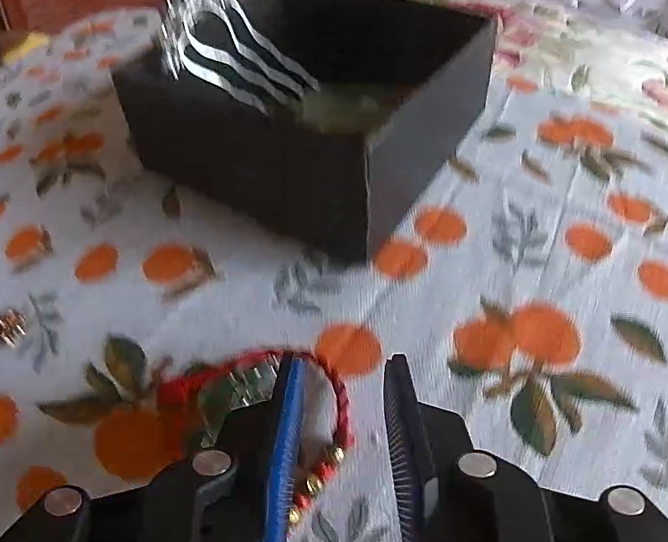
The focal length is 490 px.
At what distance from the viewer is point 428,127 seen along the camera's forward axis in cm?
17.2

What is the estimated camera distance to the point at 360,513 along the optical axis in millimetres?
123

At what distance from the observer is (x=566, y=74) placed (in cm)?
81.8

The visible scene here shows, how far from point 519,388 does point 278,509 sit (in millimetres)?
97

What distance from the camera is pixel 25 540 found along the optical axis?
0.06m

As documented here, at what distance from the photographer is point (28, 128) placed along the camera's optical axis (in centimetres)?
26.4

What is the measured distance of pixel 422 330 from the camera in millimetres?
160

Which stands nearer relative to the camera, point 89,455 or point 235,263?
point 89,455

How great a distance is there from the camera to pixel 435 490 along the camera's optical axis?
7.5cm

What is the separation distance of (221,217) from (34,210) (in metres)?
0.10

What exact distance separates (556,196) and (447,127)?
59 mm

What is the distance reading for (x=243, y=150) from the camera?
16.5 centimetres

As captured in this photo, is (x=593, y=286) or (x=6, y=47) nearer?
(x=593, y=286)

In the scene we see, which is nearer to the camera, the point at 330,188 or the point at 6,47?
the point at 330,188

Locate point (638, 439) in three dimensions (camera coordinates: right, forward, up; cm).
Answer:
(9.7, 12.8, -5.5)

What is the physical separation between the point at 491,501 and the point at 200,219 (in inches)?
6.48

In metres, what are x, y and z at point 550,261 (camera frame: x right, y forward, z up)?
(0.084, 0.177, 0.003)
